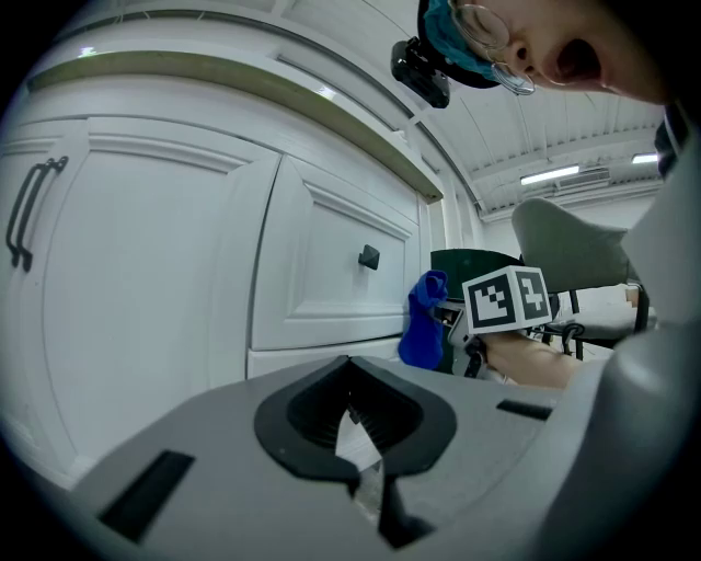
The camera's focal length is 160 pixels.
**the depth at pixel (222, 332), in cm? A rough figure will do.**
13 cm

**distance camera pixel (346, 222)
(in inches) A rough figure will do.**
9 in

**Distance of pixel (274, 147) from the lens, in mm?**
160 mm

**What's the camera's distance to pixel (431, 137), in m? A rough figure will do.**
1.81 m

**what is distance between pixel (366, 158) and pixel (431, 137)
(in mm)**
2691 mm

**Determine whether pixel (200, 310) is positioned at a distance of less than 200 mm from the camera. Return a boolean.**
True

